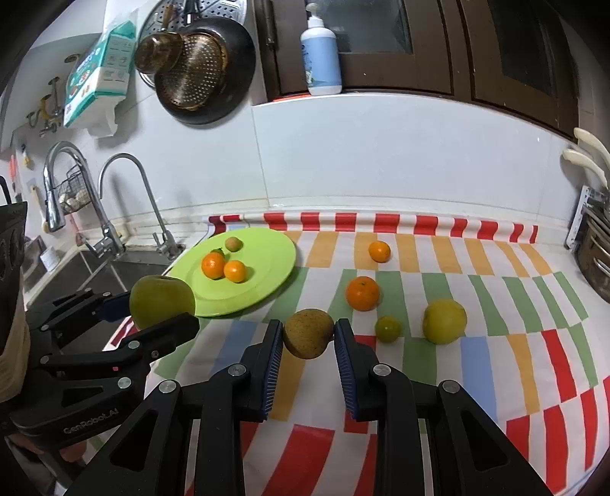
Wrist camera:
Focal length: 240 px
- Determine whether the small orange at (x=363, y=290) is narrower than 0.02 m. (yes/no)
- no
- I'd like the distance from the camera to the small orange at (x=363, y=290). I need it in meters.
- 0.263 m
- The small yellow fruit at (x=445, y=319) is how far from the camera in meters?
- 0.201 m
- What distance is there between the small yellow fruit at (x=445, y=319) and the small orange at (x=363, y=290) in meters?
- 0.100 m
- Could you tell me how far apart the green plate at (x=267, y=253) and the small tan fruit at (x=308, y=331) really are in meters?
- 0.290 m
